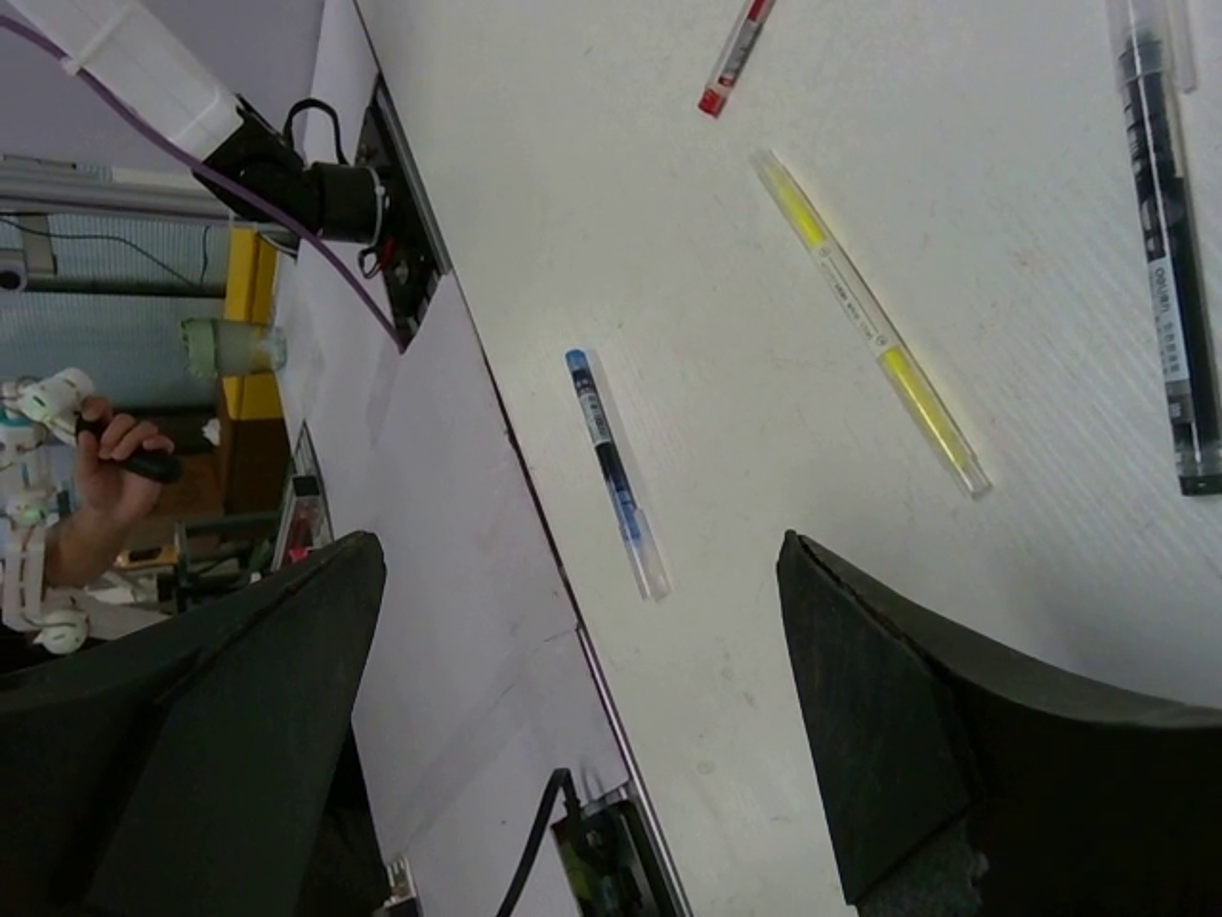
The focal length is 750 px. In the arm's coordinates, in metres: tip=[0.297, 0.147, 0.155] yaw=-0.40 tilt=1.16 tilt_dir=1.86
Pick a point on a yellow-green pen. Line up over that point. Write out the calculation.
Yellow-green pen: pixel (863, 310)
Where the gripper would land: (975, 499)
Error right in the picture: about -0.043 m
Error up in the picture: about 0.061 m
Picture right, in the arm's axes = (cos(yaw), sin(yaw)) = (cos(-0.40), sin(-0.40)) = (0.921, -0.389)
Picture up, in the arm's axes = (-sin(yaw), cos(yaw)) = (0.389, 0.921)
Move = error right * picture right + error up * picture up = -0.043 * (0.921, -0.389) + 0.061 * (0.389, 0.921) = (-0.016, 0.073) m
Target = tip + move = (0.297, 0.147) + (-0.016, 0.073) = (0.281, 0.220) m
Distance to move = sqrt((-0.016)^2 + 0.073^2) = 0.075 m
Lined up before moving (within 0.02 m)? 0.075 >= 0.02, so no
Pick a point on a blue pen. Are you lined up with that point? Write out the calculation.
Blue pen: pixel (634, 530)
Where the gripper would land: (975, 499)
Error right in the picture: about -0.176 m
Error up in the picture: about -0.036 m
Picture right, in the arm's axes = (cos(yaw), sin(yaw)) = (cos(-0.40), sin(-0.40)) = (0.921, -0.389)
Picture up, in the arm's axes = (-sin(yaw), cos(yaw)) = (0.389, 0.921)
Move = error right * picture right + error up * picture up = -0.176 * (0.921, -0.389) + (-0.036) * (0.389, 0.921) = (-0.176, 0.035) m
Target = tip + move = (0.297, 0.147) + (-0.176, 0.035) = (0.121, 0.182) m
Distance to move = sqrt((-0.176)^2 + 0.035^2) = 0.179 m
Lined up (within 0.02 m)? 0.179 >= 0.02, so no
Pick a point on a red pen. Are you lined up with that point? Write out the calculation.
Red pen: pixel (736, 52)
Where the gripper would land: (975, 499)
Error right in the picture: about -0.103 m
Error up in the picture: about 0.167 m
Picture right, in the arm's axes = (cos(yaw), sin(yaw)) = (cos(-0.40), sin(-0.40)) = (0.921, -0.389)
Picture up, in the arm's axes = (-sin(yaw), cos(yaw)) = (0.389, 0.921)
Move = error right * picture right + error up * picture up = -0.103 * (0.921, -0.389) + 0.167 * (0.389, 0.921) = (-0.030, 0.194) m
Target = tip + move = (0.297, 0.147) + (-0.030, 0.194) = (0.267, 0.341) m
Distance to move = sqrt((-0.030)^2 + 0.194^2) = 0.196 m
Lined up (within 0.02 m)? 0.196 >= 0.02, so no
